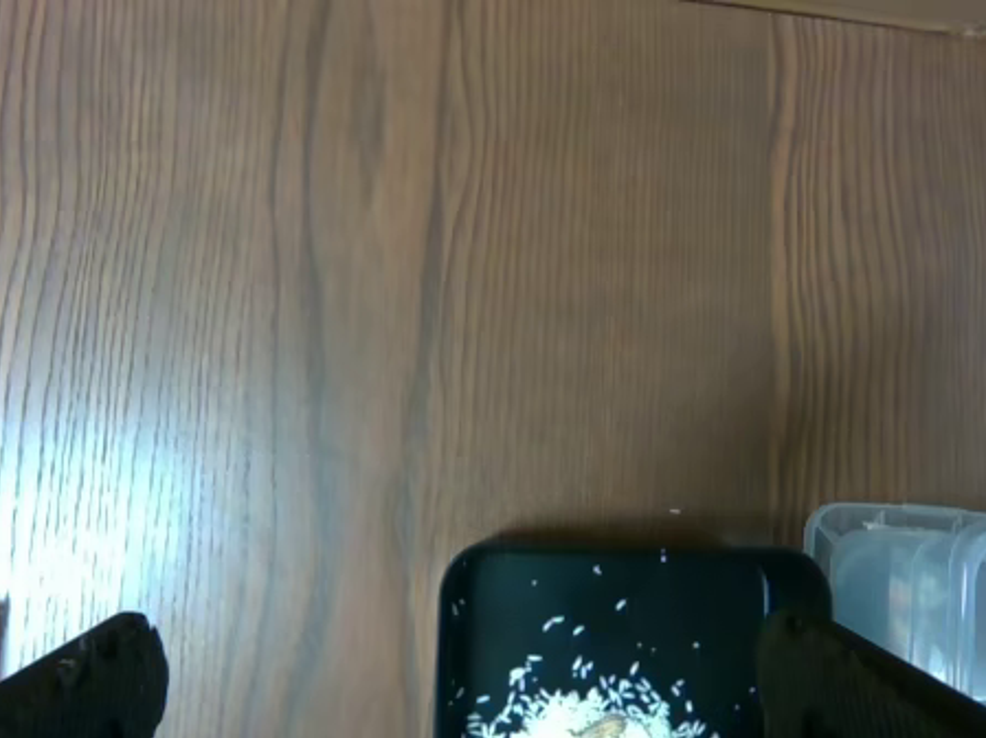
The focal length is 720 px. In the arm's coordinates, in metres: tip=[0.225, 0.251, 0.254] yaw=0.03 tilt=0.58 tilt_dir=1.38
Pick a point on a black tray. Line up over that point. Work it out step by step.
Black tray: at (701, 594)
Going straight down, the gripper lands at: (378, 522)
Offset right in the image ≈ 0.168 m
Offset up in the image ≈ -0.037 m
Image right, in the arm's axes = (cos(yaw), sin(yaw)) = (cos(0.03), sin(0.03)) = (1.000, 0.030)
Image up, in the arm's axes = (-sin(yaw), cos(yaw)) = (-0.030, 1.000)
Move = offset right × image right + offset up × image up = 0.168 × (1.000, 0.030) + (-0.037) × (-0.030, 1.000) = (0.169, -0.032) m
Target = tip + move = (0.225, 0.251) + (0.169, -0.032) = (0.394, 0.219) m
Distance to move = √(0.169² + (-0.032)²) = 0.172 m
Lined up already (within 0.02 m)? 0.172 ≥ 0.02, so no
